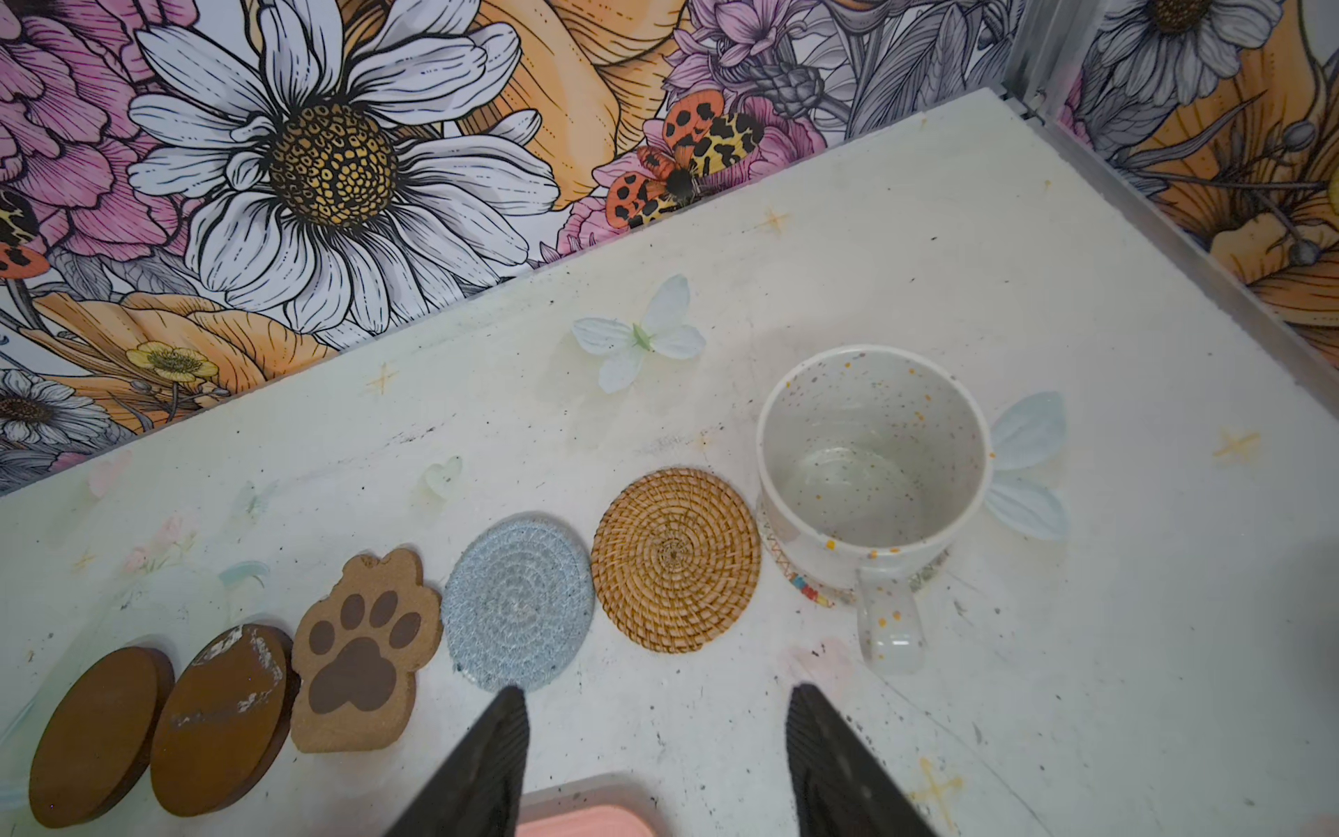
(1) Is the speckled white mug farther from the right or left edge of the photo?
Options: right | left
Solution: left
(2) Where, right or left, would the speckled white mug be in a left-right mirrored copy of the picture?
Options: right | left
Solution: left
